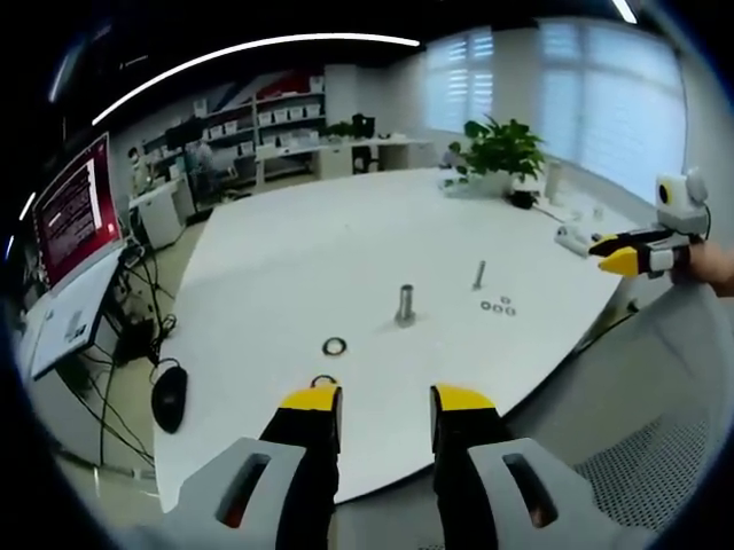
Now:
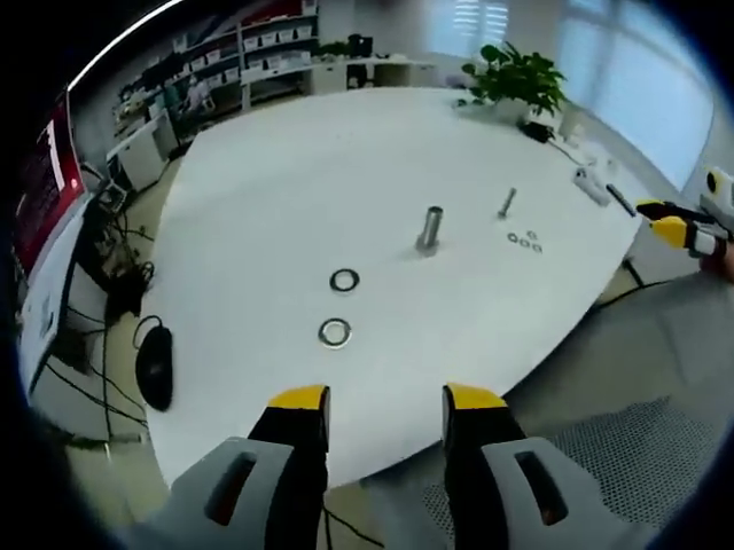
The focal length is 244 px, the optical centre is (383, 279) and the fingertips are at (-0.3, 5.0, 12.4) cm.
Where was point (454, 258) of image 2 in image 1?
[431, 327]
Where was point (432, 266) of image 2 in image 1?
[411, 335]
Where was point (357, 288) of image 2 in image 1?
[344, 352]
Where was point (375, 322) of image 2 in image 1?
[361, 382]
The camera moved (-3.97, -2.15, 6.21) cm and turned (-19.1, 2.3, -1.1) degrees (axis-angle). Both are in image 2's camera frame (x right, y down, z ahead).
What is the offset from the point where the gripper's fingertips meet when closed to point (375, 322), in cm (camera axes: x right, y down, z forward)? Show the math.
In image 1: (361, 382)
Lens distortion: too large to triangulate
Depth: about 26.3 cm
Right of the camera = (x - centre x) * depth / focal length = (375 - 383) * 26.3 / 244 = -0.9 cm
Down from the camera = (y - centre y) * depth / focal length = (322 - 279) * 26.3 / 244 = 4.6 cm
From the fingertips = (right, down, depth) - fingertips = (-0.9, 4.6, 26.3) - (-0.3, 5.0, 12.4) = (-0.6, -0.4, 13.9) cm
Is that point where the fingertips would close? no
